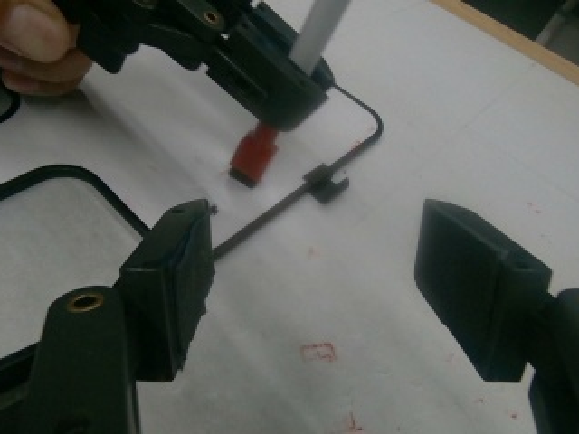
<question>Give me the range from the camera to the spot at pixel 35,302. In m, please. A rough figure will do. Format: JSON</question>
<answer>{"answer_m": 0.14}</answer>
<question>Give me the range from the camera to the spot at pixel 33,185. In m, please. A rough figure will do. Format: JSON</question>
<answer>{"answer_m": 0.17}</answer>
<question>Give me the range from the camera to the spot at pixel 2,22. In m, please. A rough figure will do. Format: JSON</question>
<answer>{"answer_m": 0.13}</answer>
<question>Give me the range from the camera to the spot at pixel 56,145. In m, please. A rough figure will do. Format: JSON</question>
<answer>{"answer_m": 0.18}</answer>
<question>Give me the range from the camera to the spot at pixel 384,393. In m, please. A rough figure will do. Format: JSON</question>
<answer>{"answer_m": 0.15}</answer>
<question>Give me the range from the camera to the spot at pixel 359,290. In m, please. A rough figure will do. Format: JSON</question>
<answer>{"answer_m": 0.18}</answer>
